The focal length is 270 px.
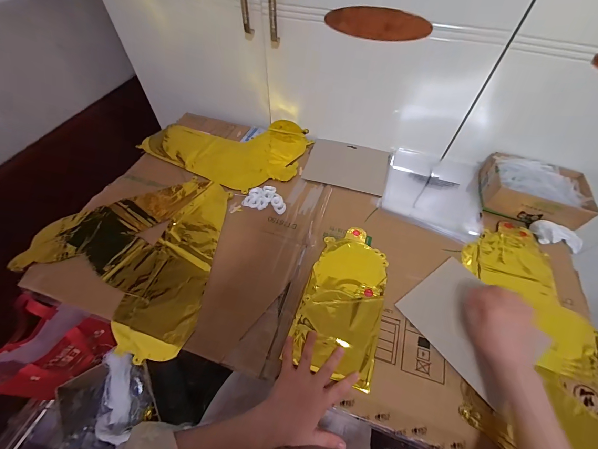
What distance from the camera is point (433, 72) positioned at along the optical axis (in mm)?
589

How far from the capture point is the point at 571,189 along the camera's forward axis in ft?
1.917

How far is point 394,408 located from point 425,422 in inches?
1.77

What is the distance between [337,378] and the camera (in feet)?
1.336

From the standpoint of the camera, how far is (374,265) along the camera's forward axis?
51.6 cm

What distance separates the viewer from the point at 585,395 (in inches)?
16.20

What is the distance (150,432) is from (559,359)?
626mm

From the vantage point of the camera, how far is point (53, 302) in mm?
815

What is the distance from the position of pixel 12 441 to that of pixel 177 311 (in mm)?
1203

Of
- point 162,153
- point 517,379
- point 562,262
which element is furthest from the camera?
point 162,153

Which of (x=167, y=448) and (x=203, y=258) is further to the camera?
(x=203, y=258)

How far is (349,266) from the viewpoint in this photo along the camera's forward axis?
1.695ft

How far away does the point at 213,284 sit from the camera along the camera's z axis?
1.603ft

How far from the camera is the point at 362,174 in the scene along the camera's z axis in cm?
77.3

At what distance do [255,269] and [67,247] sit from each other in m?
0.375

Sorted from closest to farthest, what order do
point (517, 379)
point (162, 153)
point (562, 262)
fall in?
point (517, 379) → point (562, 262) → point (162, 153)

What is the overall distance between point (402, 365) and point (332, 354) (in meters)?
0.111

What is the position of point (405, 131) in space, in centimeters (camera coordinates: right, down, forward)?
(26.8, -23.4, 68.7)

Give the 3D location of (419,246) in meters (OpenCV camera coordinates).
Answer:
(0.250, 0.046, 0.565)

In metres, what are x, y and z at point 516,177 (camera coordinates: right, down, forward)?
(0.464, -0.100, 0.583)

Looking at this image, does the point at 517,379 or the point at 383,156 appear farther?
the point at 383,156

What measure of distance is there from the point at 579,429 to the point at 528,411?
0.474ft

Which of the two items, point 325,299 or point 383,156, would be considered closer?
point 325,299
